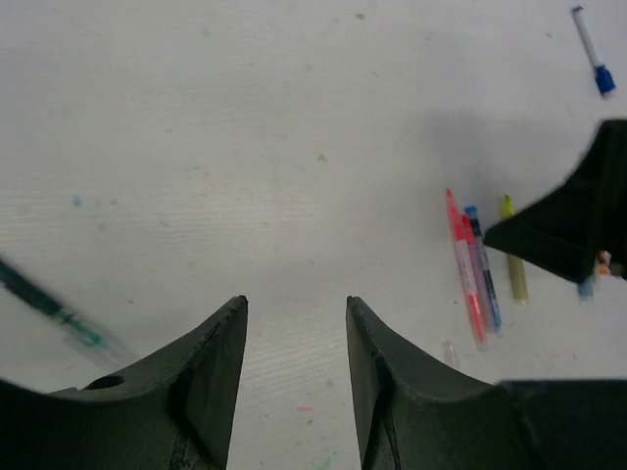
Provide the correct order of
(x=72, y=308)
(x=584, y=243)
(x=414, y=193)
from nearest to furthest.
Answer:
1. (x=72, y=308)
2. (x=584, y=243)
3. (x=414, y=193)

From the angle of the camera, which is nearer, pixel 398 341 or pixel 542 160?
pixel 398 341

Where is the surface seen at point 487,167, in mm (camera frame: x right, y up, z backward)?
(157, 66, -356)

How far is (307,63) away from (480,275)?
229 mm

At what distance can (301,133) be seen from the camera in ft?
0.903

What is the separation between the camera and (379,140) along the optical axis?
0.305m

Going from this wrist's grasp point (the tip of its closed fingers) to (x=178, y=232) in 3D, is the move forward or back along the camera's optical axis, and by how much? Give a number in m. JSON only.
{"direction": "forward", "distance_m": 0.087}

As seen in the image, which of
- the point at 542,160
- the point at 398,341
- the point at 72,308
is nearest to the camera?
the point at 398,341

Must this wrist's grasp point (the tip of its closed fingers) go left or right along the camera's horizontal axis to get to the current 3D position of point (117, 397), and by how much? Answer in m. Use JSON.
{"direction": "left", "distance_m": 0.022}

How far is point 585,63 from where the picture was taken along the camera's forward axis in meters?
0.438

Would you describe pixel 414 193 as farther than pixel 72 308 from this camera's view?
Yes

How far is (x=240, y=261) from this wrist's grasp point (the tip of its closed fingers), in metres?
0.112

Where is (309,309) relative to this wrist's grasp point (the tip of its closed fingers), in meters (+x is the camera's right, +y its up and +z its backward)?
(0.001, -0.026, -0.122)

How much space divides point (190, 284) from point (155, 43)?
152 mm

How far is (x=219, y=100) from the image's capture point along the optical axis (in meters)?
0.251

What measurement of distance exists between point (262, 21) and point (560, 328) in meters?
0.400

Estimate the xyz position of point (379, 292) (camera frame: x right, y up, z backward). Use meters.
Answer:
(0.046, -0.042, -0.296)

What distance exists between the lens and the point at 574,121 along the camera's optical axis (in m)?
0.422

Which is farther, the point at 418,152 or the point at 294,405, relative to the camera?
the point at 418,152

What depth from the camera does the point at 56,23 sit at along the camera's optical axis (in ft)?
0.700

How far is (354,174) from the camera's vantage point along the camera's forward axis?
0.960 feet

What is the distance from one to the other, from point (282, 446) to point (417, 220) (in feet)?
0.649

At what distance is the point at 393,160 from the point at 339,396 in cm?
18.7

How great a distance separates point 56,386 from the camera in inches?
8.00

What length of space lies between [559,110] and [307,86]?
0.303 meters

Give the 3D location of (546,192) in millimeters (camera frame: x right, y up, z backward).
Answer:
(235, 48, -392)

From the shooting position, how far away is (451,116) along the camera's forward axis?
1.117ft
